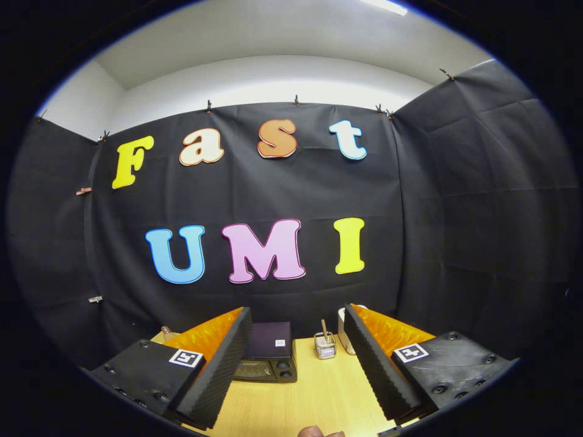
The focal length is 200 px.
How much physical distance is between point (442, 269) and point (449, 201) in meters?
0.41

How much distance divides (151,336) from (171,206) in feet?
2.91

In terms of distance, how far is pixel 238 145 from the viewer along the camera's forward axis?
0.94 m

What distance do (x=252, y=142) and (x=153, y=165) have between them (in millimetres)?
578

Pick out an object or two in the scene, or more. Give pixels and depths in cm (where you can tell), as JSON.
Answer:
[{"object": "white container", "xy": [345, 331]}, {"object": "wooden table", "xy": [322, 394]}, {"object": "dark toaster oven", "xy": [268, 355], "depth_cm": 42.0}]

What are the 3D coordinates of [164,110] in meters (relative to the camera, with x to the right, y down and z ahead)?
(-0.884, -0.875, 0.966)

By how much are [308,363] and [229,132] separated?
50.47 inches

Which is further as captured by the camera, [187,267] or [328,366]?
[187,267]

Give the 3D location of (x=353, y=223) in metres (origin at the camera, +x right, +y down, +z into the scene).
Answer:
(0.308, 0.028, 0.953)

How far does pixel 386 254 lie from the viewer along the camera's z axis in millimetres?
956

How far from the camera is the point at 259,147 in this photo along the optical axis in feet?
3.16

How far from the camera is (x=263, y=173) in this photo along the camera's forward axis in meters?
0.94

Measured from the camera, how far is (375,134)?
1.06 meters

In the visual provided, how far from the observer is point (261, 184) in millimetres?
926

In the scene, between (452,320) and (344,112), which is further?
(344,112)

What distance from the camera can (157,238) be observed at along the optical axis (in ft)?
2.74

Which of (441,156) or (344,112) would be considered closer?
(441,156)

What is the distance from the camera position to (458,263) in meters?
0.70
